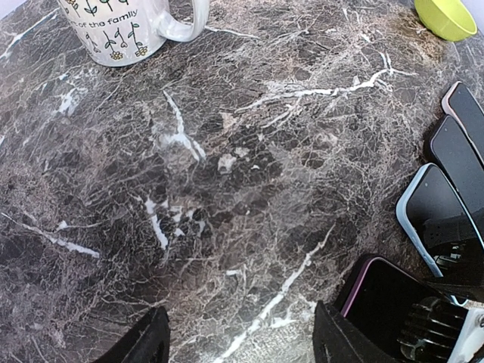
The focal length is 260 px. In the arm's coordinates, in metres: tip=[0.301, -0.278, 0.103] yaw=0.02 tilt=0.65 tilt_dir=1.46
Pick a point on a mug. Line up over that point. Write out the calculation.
Mug: at (119, 32)
Where the gripper would land: (228, 285)
Offset right in the image ≈ -0.085 m
Offset up in the image ≈ 0.180 m
Image right, in the arm's axes = (cos(yaw), sin(yaw)) = (cos(0.02), sin(0.02)) = (1.000, 0.020)
Image up, in the arm's axes = (-sin(yaw), cos(yaw)) = (-0.020, 1.000)
Move = offset right · image right + offset up · image up = -0.085 · (1.000, 0.020) + 0.180 · (-0.020, 1.000) = (-0.089, 0.178) m
Target = tip + move = (0.301, -0.278) + (-0.089, 0.178) = (0.212, -0.100) m
Length of the move = √((-0.089)² + 0.178²) = 0.199 m
Lined up to begin with (within 0.02 m)? 0.199 ≥ 0.02, so no
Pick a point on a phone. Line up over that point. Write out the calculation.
Phone: at (376, 299)
Where the gripper would land: (228, 285)
Offset right in the image ≈ 0.115 m
Offset up in the image ≈ -0.020 m
Image right, in the arm's axes = (cos(yaw), sin(yaw)) = (cos(0.02), sin(0.02)) = (1.000, 0.020)
Image up, in the arm's axes = (-sin(yaw), cos(yaw)) = (-0.020, 1.000)
Move = offset right · image right + offset up · image up = 0.115 · (1.000, 0.020) + (-0.020) · (-0.020, 1.000) = (0.115, -0.018) m
Target = tip + move = (0.301, -0.278) + (0.115, -0.018) = (0.416, -0.296) m
Length of the move = √(0.115² + (-0.018)²) = 0.116 m
Lined up to begin with (within 0.02 m)? 0.116 ≥ 0.02, so no
